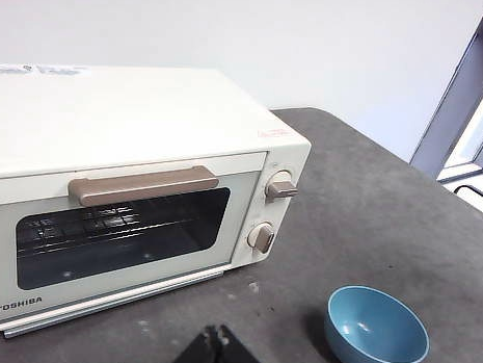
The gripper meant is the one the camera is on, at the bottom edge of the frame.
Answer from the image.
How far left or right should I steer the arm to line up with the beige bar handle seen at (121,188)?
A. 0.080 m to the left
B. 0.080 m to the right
A.
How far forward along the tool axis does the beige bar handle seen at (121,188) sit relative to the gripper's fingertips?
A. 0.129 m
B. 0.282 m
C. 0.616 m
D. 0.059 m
B.
